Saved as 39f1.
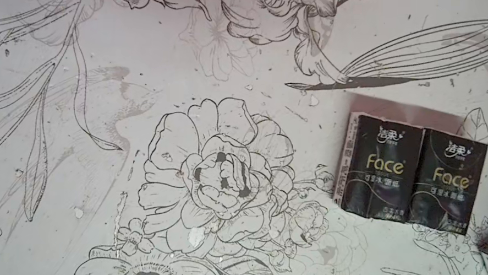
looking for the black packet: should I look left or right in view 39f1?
right
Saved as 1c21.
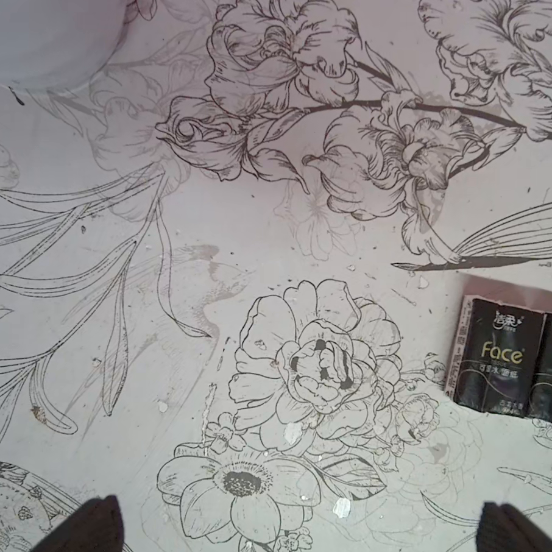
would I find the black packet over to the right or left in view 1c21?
right
